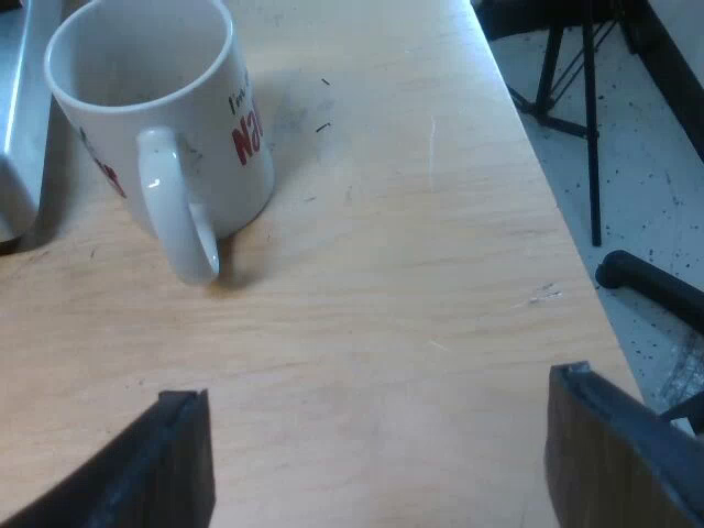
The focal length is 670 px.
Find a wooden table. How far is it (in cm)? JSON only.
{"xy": [374, 330], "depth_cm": 31.5}
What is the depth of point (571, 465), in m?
0.105
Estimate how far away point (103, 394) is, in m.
0.307
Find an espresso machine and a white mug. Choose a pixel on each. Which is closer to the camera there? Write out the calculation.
Espresso machine: at (17, 132), depth: about 33.5 cm
White mug: at (154, 121), depth: about 27.5 cm
Depths: 27.5 < 33.5
Answer: white mug
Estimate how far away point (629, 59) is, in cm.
147.7
